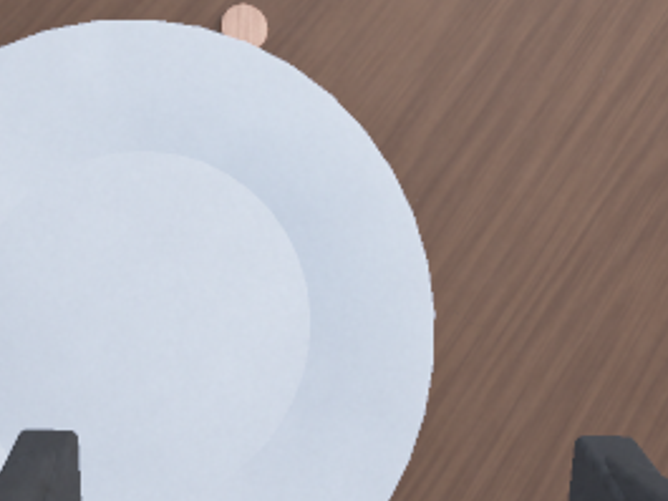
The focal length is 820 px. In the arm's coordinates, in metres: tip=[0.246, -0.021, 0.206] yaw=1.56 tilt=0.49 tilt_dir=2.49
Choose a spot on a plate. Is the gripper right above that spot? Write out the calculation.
Plate: at (129, 318)
Where the gripper would land: (114, 356)
Gap right in the image ≈ 0.006 m
Gap up in the image ≈ 0.014 m
Image right, in the arm's axes = (cos(yaw), sin(yaw)) = (cos(1.56), sin(1.56)) = (0.011, 1.000)
Image up, in the arm's axes = (-sin(yaw), cos(yaw)) = (-1.000, 0.011)
Move = gap right * image right + gap up * image up = 0.006 * (0.011, 1.000) + 0.014 * (-1.000, 0.011) = (-0.014, 0.006) m
New position = tip + move = (0.246, -0.021) + (-0.014, 0.006) = (0.232, -0.015) m
Distance to move = sqrt((-0.014)^2 + 0.006^2) = 0.015 m
Lined up (within 0.02 m)? 0.015 < 0.02, so yes
